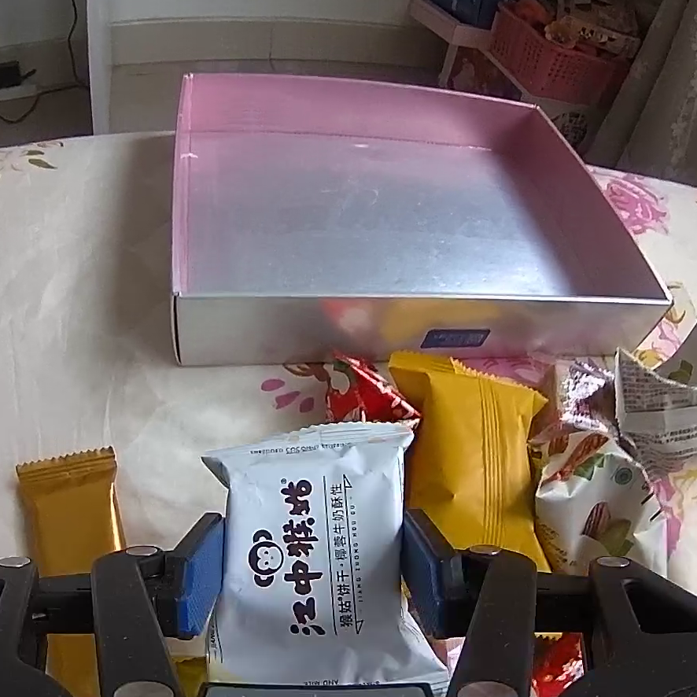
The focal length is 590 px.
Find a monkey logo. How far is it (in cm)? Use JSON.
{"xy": [263, 558], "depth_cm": 13.2}
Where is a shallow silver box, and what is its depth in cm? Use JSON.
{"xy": [355, 216], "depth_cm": 33.2}
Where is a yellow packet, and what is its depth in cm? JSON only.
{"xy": [468, 469], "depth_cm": 20.3}
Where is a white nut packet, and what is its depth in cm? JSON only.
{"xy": [311, 607], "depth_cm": 12.7}
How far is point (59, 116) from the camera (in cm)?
89.0
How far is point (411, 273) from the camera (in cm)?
31.3
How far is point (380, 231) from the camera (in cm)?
32.8
